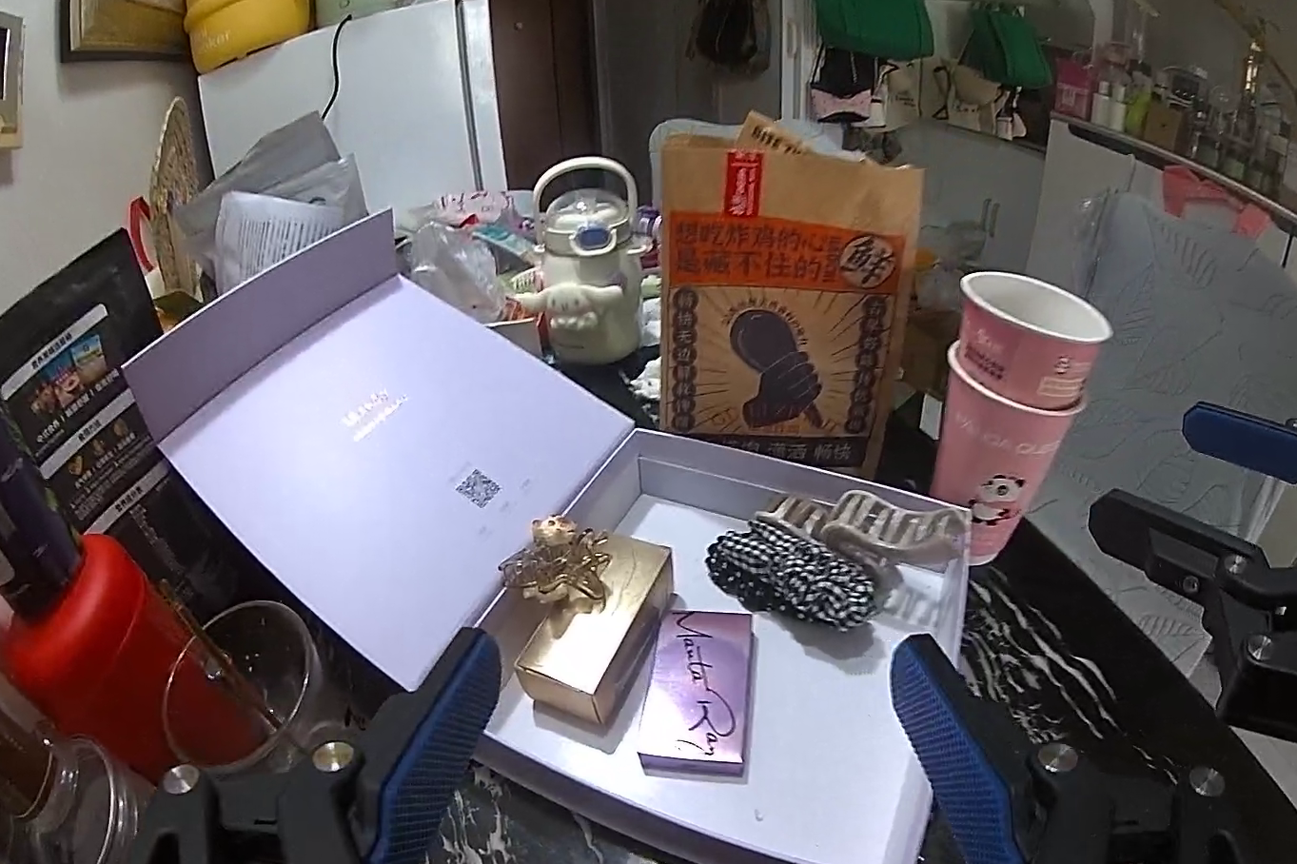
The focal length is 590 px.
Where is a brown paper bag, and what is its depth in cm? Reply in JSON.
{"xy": [779, 330], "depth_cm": 34.2}
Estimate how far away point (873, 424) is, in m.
0.38
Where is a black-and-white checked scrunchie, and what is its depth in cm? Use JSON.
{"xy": [789, 582], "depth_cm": 30.1}
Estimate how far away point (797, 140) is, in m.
0.30
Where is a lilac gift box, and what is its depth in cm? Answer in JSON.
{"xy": [846, 844], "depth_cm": 22.7}
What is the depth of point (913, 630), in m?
0.32
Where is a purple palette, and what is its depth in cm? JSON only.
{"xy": [698, 697], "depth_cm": 27.5}
